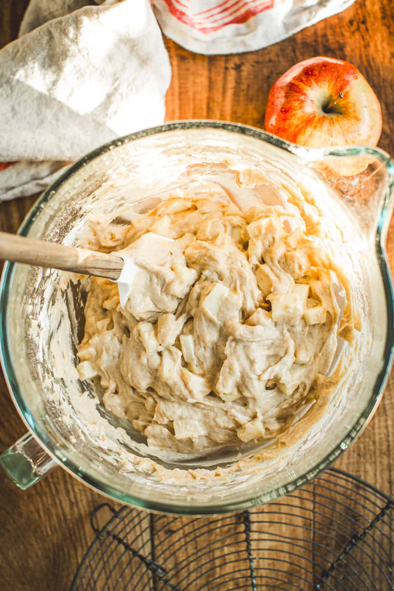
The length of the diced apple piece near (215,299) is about 19 mm.
